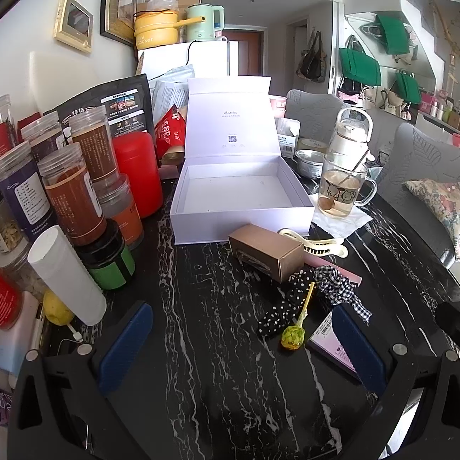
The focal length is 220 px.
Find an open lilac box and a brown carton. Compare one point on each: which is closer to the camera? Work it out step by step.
Open lilac box: at (237, 198), depth ~ 43.3 cm
Brown carton: at (266, 251), depth ~ 25.3 cm
Comparison: 25.3 < 43.3
Answer: brown carton
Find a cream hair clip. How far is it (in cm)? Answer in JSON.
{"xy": [315, 244], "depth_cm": 32.1}
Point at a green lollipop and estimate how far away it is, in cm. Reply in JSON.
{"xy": [292, 336], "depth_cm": 20.7}
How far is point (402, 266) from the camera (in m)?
0.30
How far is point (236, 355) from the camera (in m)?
0.21
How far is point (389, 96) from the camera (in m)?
1.59
